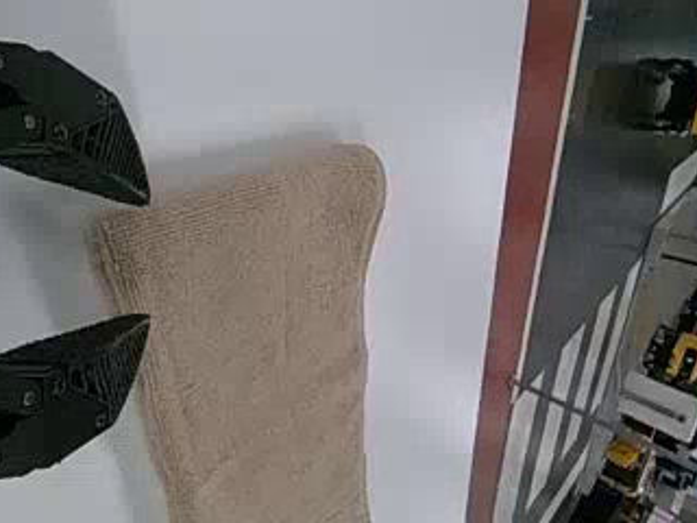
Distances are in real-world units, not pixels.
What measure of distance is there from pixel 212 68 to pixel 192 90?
0.64 inches

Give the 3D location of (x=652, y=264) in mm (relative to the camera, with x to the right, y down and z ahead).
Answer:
(3766, 39, 6121)

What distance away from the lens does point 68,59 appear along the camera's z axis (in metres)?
0.186

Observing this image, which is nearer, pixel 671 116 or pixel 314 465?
pixel 314 465

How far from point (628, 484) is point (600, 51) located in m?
7.165

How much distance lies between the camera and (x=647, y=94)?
4093 millimetres

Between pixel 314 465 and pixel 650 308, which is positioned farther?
pixel 650 308

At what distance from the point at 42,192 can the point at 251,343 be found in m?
0.151

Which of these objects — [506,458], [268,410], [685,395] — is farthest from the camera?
[685,395]

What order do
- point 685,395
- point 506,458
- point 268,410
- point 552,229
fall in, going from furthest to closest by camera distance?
point 685,395 > point 506,458 > point 552,229 > point 268,410

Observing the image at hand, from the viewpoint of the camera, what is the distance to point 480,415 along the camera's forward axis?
3274 mm

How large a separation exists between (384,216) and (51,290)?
0.245 meters

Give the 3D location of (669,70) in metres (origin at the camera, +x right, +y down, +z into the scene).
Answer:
(2.579, -1.540, 3.961)

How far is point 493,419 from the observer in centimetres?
347.3

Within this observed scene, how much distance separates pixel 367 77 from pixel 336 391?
237 mm

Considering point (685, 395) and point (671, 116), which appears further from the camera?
point (685, 395)

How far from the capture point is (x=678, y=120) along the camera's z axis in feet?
13.464

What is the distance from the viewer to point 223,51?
238 millimetres

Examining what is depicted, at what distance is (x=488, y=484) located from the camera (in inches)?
151.95

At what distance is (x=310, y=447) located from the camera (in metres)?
0.376

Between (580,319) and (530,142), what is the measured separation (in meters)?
2.466

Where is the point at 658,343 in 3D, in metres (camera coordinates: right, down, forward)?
(5.080, 1.343, 8.091)

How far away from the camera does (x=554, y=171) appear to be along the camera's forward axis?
2993mm
